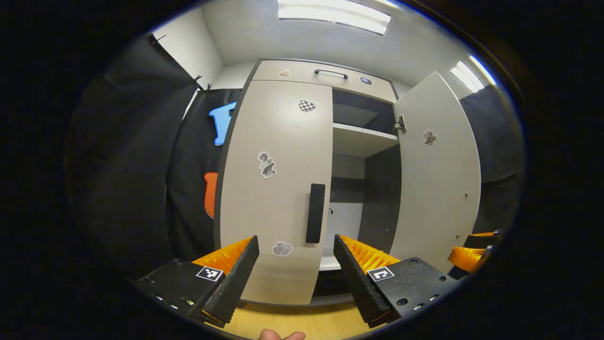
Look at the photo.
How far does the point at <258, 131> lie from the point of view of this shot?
31.3 centimeters

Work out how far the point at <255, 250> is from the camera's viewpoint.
13.5 centimeters

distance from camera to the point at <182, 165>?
61.6 centimeters

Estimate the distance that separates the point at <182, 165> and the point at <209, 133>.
24.9 centimeters

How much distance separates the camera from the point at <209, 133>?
70.6 centimeters

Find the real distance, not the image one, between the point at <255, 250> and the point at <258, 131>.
27.0 centimeters

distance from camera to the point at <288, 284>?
26.9 centimeters

